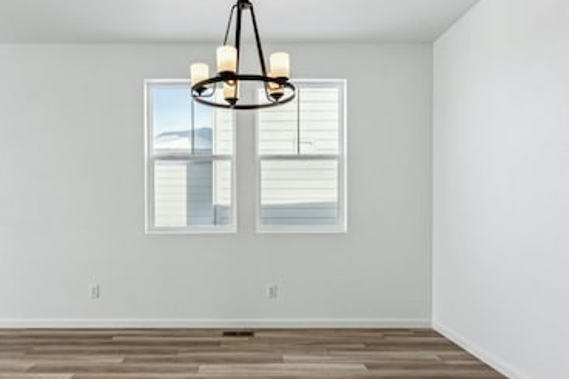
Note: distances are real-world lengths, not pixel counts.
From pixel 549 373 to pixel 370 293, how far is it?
1.88 meters

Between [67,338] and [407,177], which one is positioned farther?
[407,177]

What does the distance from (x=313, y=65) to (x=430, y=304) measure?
258 cm

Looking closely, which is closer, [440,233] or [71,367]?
[71,367]

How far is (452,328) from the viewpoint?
13.7ft

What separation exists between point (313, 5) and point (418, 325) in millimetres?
3073

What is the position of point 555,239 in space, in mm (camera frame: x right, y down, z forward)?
(1532, 294, 2822)

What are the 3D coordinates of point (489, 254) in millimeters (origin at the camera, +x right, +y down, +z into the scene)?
(1495, 493, 3592)

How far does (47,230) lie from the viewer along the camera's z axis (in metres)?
4.26

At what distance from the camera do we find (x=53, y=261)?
4255 mm

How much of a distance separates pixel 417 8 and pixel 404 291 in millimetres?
2545

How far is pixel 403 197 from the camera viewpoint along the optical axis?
15.3 ft

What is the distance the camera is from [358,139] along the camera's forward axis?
462cm

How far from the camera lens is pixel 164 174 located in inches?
177

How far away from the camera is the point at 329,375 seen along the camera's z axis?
319 cm

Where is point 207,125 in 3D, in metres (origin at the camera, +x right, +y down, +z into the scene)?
(-0.78, -0.63, 4.58)

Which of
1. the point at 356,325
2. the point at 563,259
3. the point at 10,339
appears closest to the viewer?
the point at 563,259

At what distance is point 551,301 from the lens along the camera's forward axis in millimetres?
2855

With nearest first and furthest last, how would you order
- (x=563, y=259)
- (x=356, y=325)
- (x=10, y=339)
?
(x=563, y=259), (x=10, y=339), (x=356, y=325)

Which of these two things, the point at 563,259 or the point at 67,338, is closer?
the point at 563,259

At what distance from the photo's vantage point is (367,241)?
4.59 metres

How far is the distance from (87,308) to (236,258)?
1533 millimetres

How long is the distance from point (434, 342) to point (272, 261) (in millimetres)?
1584
